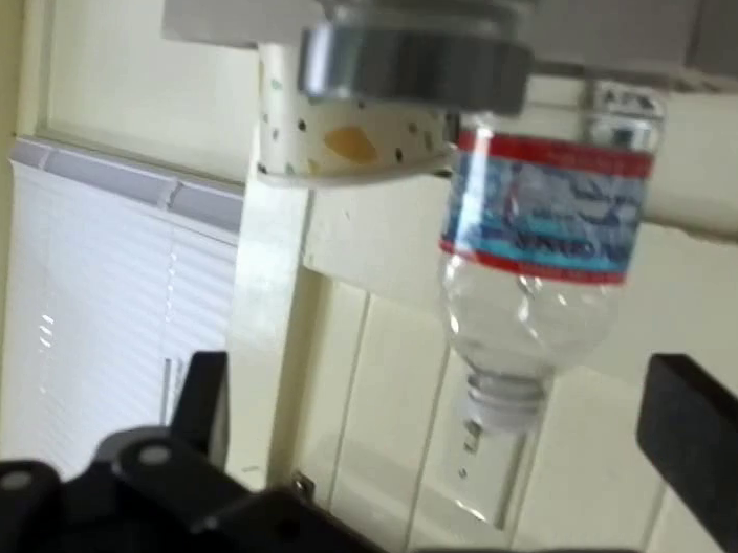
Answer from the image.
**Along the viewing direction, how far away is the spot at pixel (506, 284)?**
25.3 cm

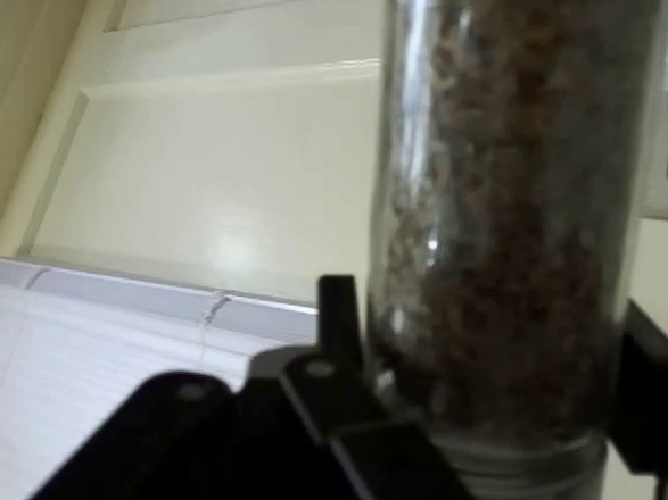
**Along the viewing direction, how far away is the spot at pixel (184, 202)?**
100.7 cm

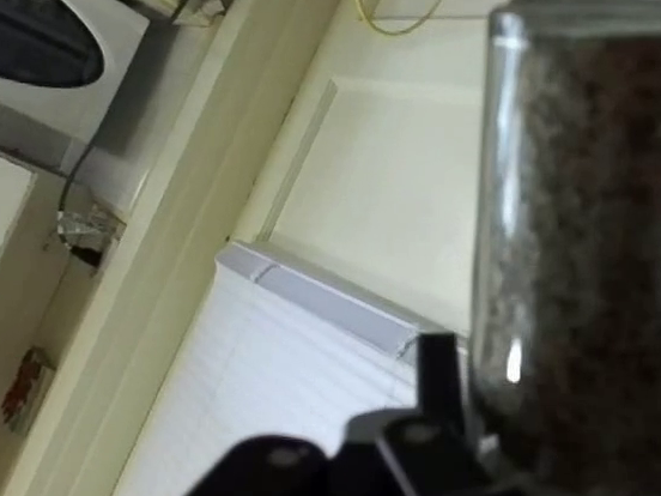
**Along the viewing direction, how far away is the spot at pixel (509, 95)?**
12.1 cm

